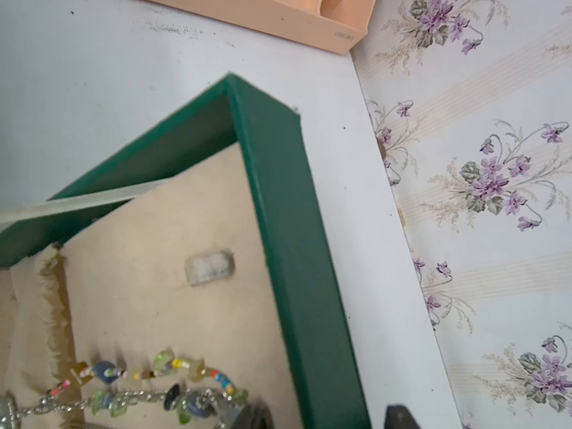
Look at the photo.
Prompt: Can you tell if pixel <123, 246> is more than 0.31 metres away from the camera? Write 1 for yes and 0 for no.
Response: 0

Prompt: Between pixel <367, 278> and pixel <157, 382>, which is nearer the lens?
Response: Of the two, pixel <157, 382> and pixel <367, 278>, the one nearest the camera is pixel <157, 382>.

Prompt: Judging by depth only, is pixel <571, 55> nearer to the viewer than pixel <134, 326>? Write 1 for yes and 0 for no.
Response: 0

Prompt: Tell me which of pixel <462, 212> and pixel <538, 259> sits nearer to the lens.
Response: Between pixel <462, 212> and pixel <538, 259>, the one closer to the camera is pixel <538, 259>.

